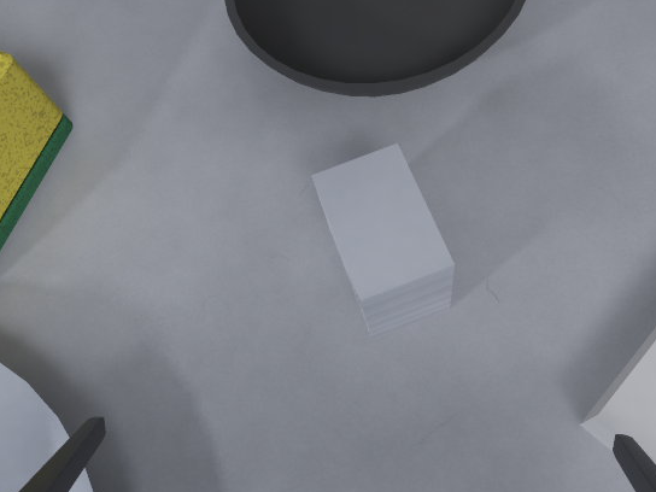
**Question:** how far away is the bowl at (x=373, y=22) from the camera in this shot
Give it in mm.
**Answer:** 213 mm.

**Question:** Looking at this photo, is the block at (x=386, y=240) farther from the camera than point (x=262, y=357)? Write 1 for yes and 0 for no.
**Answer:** 0

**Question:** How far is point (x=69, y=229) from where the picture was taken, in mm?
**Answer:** 202 mm.

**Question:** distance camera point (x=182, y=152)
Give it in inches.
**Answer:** 8.2 in.

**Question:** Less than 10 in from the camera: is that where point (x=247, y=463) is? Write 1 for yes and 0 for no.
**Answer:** 1

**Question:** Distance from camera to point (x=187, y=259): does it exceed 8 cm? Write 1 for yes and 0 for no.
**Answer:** 1

